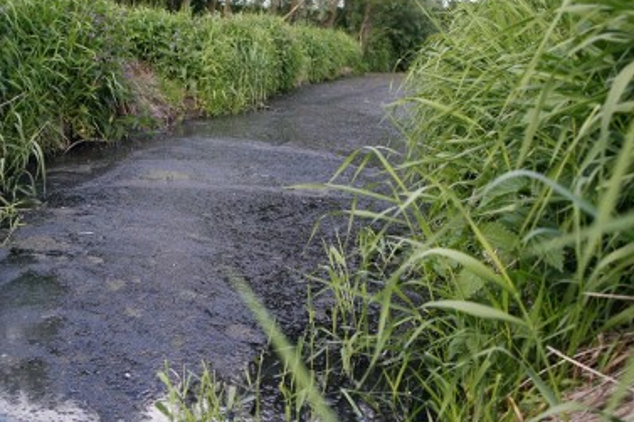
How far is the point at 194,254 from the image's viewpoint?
11.8ft

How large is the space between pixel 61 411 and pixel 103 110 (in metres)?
4.70

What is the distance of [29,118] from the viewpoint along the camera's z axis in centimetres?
506

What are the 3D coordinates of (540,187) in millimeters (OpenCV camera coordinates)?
(527, -55, 1738)

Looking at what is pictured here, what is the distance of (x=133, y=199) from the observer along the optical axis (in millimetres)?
4632

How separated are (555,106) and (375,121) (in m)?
7.52

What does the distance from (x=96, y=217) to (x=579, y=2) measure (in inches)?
131

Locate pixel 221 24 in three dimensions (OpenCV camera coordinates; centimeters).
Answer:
(-140, -270, 1015)

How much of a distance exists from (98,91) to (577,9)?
5715mm

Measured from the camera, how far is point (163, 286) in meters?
3.13

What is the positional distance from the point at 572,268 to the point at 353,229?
2.48 meters

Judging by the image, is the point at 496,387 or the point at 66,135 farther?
the point at 66,135

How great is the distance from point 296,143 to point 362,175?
1.88 m

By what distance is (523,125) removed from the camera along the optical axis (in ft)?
6.39

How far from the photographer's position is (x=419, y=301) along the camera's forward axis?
9.69 feet

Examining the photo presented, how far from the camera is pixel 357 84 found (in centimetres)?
1605

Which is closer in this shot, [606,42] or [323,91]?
[606,42]

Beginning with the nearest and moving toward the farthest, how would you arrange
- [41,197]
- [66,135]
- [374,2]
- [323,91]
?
[41,197]
[66,135]
[323,91]
[374,2]

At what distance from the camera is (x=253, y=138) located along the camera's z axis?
24.2ft

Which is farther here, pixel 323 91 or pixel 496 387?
pixel 323 91

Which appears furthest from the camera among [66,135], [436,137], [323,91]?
[323,91]

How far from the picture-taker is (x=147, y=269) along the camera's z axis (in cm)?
334

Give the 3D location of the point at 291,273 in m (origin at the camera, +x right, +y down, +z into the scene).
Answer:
(-0.13, 0.30, 3.39)
